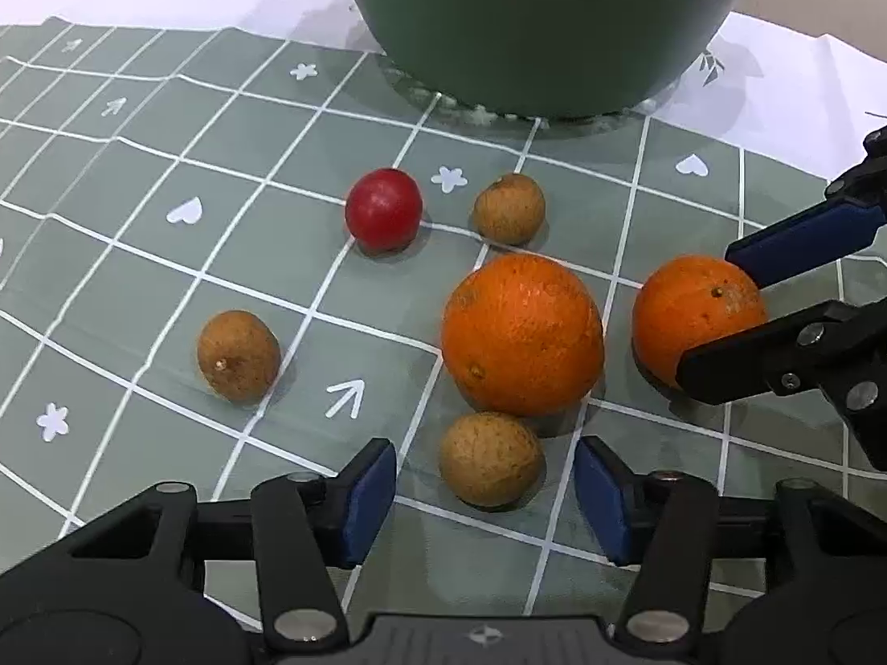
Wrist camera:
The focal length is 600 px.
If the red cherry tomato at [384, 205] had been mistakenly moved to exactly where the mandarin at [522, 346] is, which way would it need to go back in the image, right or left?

Left

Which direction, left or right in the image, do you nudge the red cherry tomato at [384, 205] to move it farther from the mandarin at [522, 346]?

Left

